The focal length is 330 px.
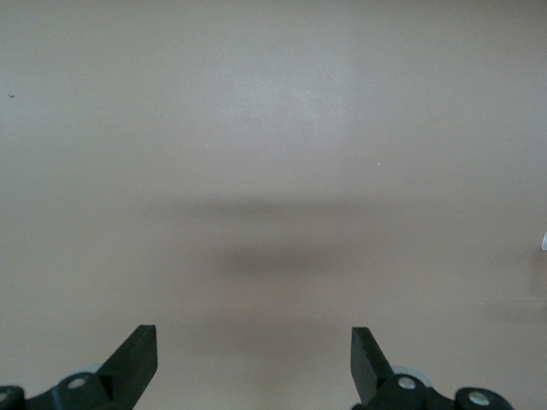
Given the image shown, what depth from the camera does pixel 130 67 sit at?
50.3 centimetres

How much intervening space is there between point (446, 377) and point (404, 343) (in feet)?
0.352

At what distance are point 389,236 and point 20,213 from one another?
0.618 m

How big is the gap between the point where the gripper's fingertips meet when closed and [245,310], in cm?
43.1

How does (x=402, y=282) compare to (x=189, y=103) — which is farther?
(x=402, y=282)

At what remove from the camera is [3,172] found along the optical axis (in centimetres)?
53.6

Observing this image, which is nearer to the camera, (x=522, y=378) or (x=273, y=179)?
(x=273, y=179)

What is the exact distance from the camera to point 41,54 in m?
0.501

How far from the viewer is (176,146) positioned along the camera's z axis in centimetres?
52.5

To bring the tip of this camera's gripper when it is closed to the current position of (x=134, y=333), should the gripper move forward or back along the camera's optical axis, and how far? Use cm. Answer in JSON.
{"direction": "back", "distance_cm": 2.1}

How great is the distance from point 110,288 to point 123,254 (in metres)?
0.069

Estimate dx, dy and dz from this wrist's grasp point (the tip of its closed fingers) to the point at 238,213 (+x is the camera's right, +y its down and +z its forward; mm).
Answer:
(-51, -55, 380)

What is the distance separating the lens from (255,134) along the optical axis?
1.707 feet

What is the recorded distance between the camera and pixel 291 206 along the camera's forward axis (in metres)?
0.541

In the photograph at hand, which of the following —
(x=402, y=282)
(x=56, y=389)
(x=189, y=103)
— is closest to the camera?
(x=56, y=389)

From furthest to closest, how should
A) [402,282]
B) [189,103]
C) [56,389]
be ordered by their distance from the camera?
1. [402,282]
2. [189,103]
3. [56,389]

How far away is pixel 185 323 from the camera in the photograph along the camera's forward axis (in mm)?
584

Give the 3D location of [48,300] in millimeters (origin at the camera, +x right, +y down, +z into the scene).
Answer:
(-402, 162, 579)

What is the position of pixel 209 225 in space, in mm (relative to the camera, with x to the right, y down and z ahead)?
(-110, 27, 549)

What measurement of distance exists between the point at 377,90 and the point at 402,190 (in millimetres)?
162

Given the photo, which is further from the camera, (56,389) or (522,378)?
(522,378)

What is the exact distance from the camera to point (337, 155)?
52.5 centimetres

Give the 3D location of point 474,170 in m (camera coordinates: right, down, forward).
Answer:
(0.318, -0.061, 0.526)

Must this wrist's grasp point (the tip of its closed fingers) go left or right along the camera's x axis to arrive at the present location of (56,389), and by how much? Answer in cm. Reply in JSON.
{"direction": "left", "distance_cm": 5.6}

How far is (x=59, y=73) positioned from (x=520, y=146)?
0.729 metres

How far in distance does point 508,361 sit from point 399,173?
0.402m

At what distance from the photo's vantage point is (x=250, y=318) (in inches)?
22.84
